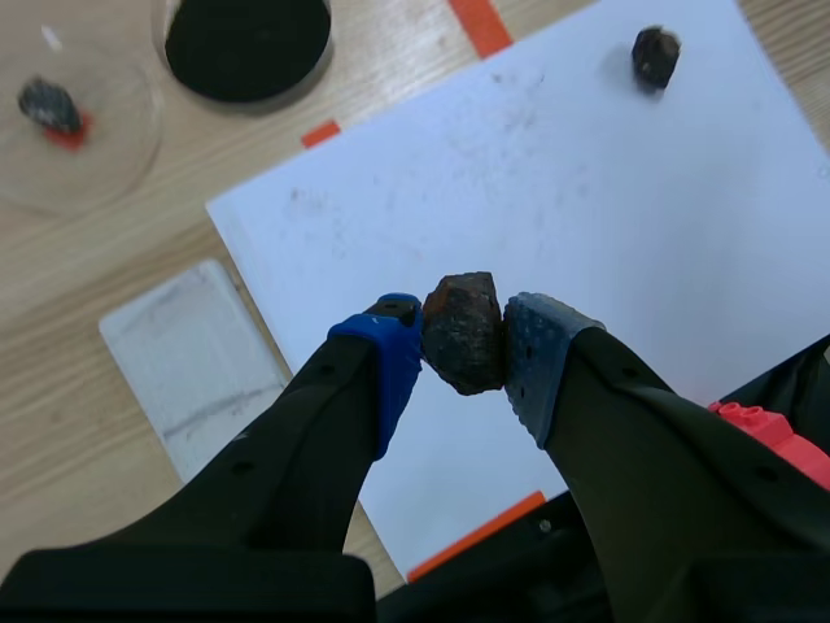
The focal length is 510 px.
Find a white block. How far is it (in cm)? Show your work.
Location: (195, 365)
Endpoints: (138, 403), (260, 333)
Size in pixels = √((260 − 138)² + (403 − 333)²) = 141 px
Real size ≈ 6.2 cm
Depth = focal length × real size ÷ size in pixels = 510 × 6.2 ÷ 141 = 22.4 cm
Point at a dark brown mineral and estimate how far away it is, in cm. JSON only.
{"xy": [464, 334], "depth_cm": 13.2}
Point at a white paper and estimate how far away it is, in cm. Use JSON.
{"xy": [572, 221], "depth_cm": 25.8}
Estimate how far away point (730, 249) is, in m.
0.261
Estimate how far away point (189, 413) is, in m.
0.227
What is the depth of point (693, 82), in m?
0.268
